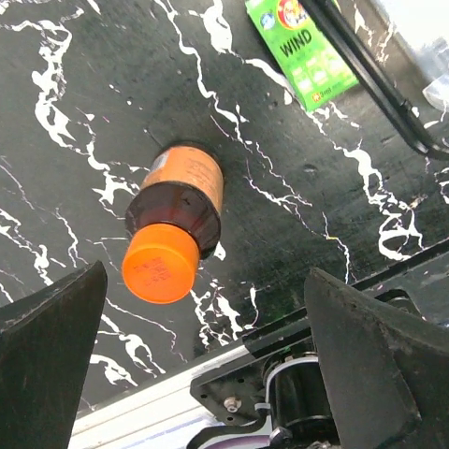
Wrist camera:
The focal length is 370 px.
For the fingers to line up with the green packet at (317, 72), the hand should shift 5.3 centimetres right.
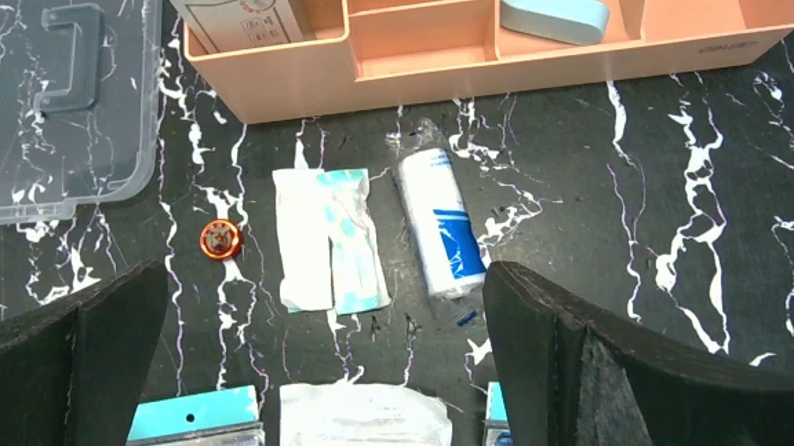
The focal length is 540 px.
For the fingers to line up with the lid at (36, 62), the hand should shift 21.5 centimetres left.
